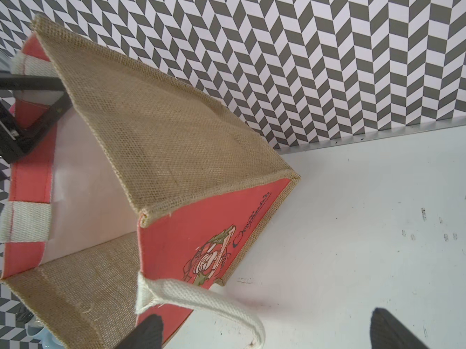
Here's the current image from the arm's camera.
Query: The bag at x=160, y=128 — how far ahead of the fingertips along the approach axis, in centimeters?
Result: 11.6 cm
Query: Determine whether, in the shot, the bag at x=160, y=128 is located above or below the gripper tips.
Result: Above
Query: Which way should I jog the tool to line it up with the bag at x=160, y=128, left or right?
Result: Left
